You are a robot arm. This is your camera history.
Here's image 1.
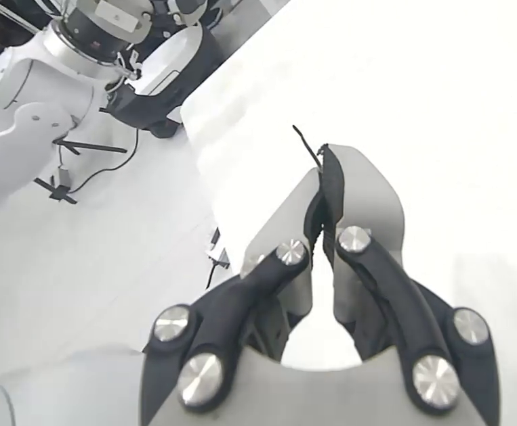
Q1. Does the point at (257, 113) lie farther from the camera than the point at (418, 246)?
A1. yes

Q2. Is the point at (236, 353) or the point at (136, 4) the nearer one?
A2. the point at (236, 353)

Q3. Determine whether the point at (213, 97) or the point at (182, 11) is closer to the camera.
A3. the point at (182, 11)

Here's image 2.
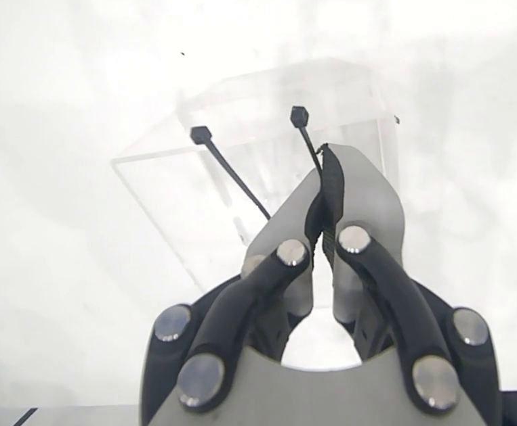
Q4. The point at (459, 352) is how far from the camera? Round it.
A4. approximately 6 cm

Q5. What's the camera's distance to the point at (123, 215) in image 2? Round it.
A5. approximately 20 cm

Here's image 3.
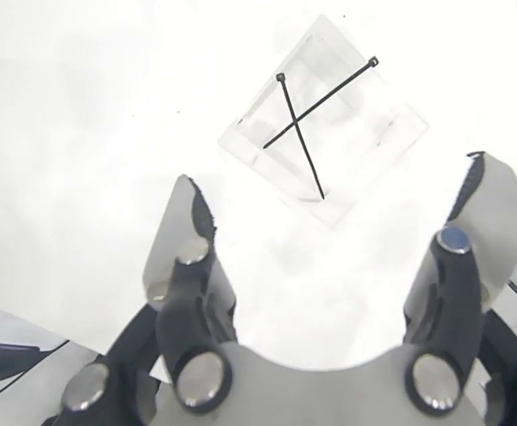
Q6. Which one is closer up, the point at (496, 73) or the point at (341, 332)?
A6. the point at (496, 73)

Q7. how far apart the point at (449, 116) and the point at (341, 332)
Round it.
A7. approximately 22 cm

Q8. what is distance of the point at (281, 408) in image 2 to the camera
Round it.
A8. approximately 6 cm

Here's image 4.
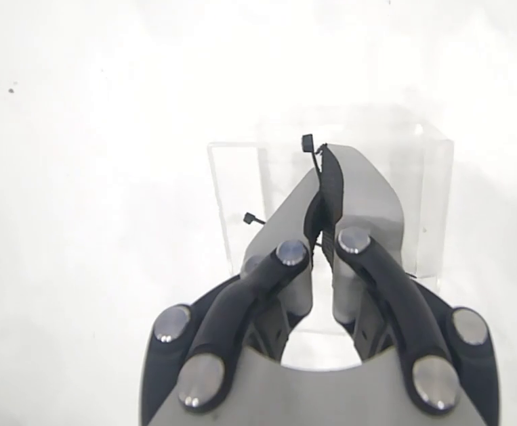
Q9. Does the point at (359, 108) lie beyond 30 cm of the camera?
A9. no

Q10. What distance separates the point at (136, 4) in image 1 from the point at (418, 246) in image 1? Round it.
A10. approximately 42 cm

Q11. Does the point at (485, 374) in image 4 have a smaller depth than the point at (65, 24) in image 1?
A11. yes

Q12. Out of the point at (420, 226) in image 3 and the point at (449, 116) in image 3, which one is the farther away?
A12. the point at (420, 226) in image 3

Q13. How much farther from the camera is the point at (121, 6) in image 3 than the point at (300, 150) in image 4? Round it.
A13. 4 cm

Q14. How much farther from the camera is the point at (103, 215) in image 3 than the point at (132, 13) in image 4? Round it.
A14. 11 cm

